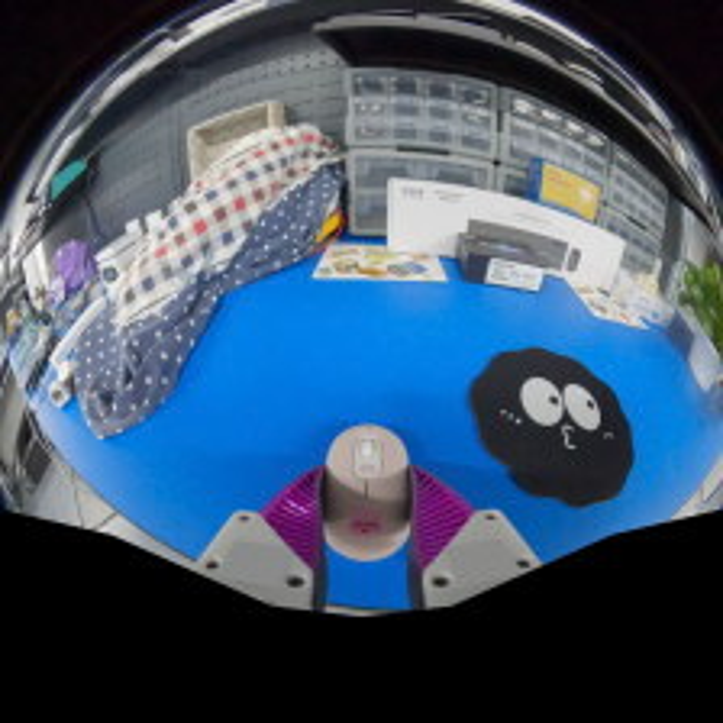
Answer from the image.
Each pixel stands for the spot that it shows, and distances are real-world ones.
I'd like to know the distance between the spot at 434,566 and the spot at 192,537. roughly 19.2 cm
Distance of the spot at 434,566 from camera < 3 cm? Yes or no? no
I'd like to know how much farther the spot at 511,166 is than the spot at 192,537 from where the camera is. roughly 23.5 cm
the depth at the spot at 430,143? roughly 39.8 cm
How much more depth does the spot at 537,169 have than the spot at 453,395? roughly 8.5 cm
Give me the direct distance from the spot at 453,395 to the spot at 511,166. roughly 47.7 cm
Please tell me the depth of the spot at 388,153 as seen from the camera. roughly 42.3 cm
